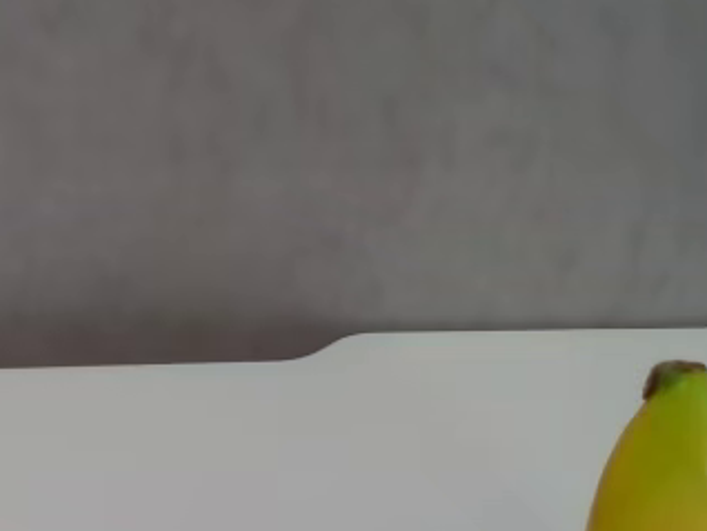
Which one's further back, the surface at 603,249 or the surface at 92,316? The surface at 603,249
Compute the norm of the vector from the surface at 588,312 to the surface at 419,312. Around 10.4 cm
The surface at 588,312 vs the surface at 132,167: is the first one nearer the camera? No
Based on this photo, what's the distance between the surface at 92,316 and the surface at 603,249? Around 26.3 cm
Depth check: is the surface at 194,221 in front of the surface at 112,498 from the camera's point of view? No
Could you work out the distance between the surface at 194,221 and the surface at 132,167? Around 3.9 cm
